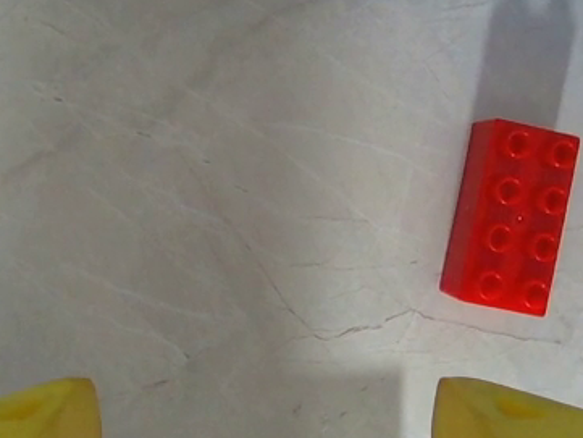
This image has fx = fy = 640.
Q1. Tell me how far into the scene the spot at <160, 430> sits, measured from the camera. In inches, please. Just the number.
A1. 9.0

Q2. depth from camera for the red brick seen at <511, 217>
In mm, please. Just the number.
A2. 217

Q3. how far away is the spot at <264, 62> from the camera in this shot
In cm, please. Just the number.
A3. 22.4

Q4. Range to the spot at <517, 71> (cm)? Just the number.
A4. 23.5

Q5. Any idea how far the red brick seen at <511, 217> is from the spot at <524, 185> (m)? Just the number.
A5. 0.012

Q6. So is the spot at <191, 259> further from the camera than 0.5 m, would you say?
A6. No.

